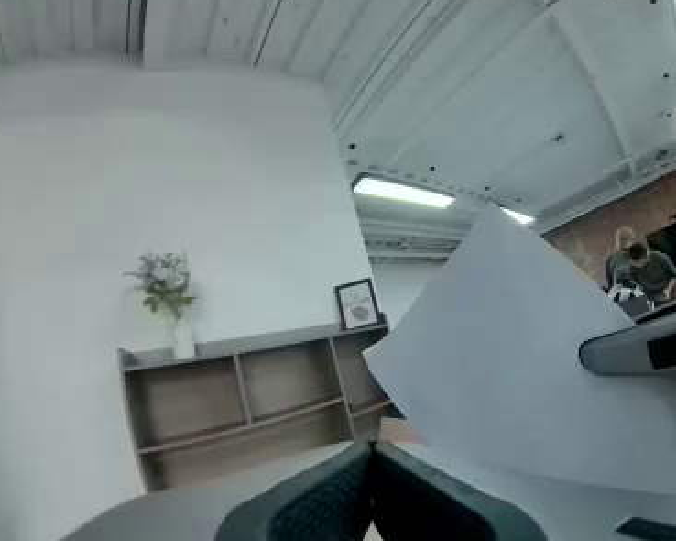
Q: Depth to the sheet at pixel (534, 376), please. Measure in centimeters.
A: 18.5cm, roughly.
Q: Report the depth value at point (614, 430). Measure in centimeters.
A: I'd estimate 12.9cm.
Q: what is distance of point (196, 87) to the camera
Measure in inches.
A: The depth is 51.5in.
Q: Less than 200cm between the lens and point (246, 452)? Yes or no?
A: Yes
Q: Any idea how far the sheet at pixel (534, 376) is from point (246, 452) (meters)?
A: Looks like 0.909m.
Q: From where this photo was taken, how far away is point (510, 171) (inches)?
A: Point (510, 171) sits about 132.7in away.
